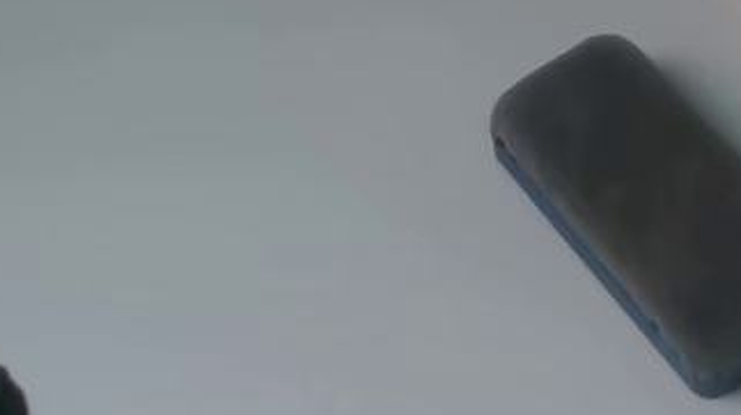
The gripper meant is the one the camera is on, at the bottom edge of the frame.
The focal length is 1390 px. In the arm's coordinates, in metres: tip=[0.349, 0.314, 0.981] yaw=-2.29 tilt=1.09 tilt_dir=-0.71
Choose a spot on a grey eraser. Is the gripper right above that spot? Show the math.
Grey eraser: pixel (671, 209)
Where the gripper would land: below the picture
Offset right in the picture ~ 0.069 m
Offset up in the picture ~ 0.168 m
Picture right, in the arm's axes = (cos(yaw), sin(yaw)) = (cos(-2.29), sin(-2.29)) = (-0.659, -0.752)
Picture up, in the arm's axes = (-sin(yaw), cos(yaw)) = (0.752, -0.659)
Move = offset right * picture right + offset up * picture up = 0.069 * (-0.659, -0.752) + 0.168 * (0.752, -0.659) = (0.081, -0.163) m
Goal = tip + move = (0.349, 0.314) + (0.081, -0.163) = (0.430, 0.151) m
Length of the move = sqrt(0.081**2 + (-0.163)**2) = 0.182 m
Lined up (within 0.02 m)? 0.182 >= 0.02, so no
